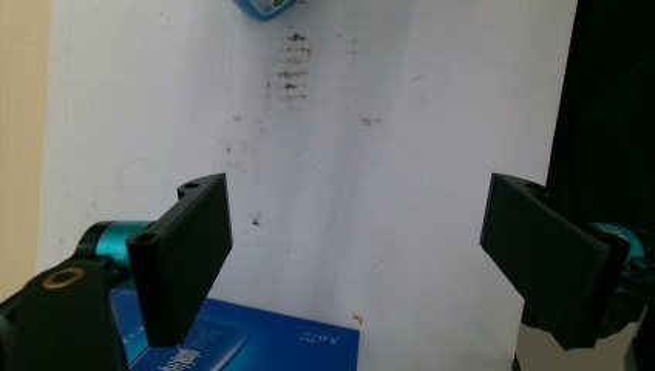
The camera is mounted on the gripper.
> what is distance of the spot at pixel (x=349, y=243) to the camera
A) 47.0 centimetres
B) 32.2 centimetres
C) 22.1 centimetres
B
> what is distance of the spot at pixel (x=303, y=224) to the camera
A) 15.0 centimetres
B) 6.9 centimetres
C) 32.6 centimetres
C
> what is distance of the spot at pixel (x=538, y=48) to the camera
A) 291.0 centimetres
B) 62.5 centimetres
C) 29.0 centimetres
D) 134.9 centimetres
C
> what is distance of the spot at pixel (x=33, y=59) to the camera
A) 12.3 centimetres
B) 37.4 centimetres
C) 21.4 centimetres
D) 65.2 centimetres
B
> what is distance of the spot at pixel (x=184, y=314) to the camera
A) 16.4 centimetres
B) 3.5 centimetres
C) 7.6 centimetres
C
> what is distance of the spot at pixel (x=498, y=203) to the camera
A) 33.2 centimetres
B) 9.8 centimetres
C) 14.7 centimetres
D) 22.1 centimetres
B
